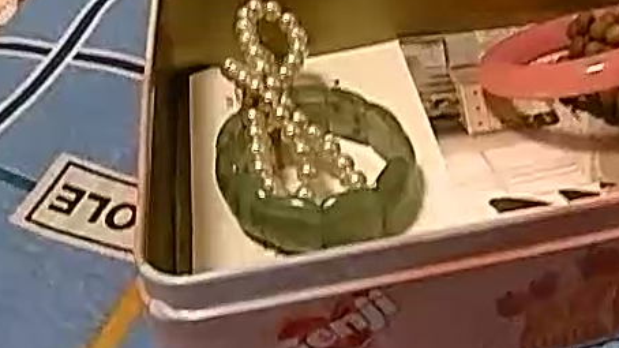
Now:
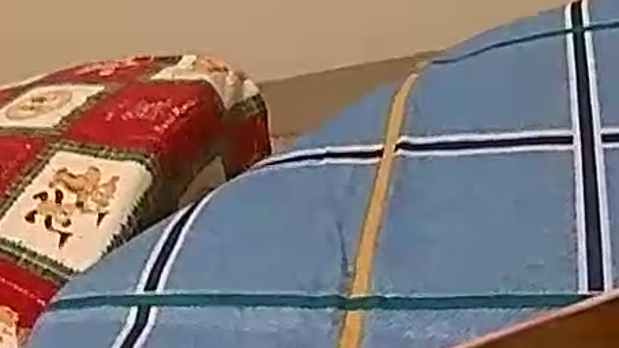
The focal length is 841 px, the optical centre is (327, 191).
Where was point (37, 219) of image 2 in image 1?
out of view
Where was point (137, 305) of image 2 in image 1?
out of view
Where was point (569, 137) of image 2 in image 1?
out of view
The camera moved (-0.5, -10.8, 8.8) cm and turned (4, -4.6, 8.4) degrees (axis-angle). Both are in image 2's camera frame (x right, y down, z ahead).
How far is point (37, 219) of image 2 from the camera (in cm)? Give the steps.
In image 1: out of view, so can't triangulate
Depth by eye ≈ 40.1 cm
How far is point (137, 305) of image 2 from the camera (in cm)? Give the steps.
In image 1: out of view, so can't triangulate
Depth by eye ≈ 30.0 cm
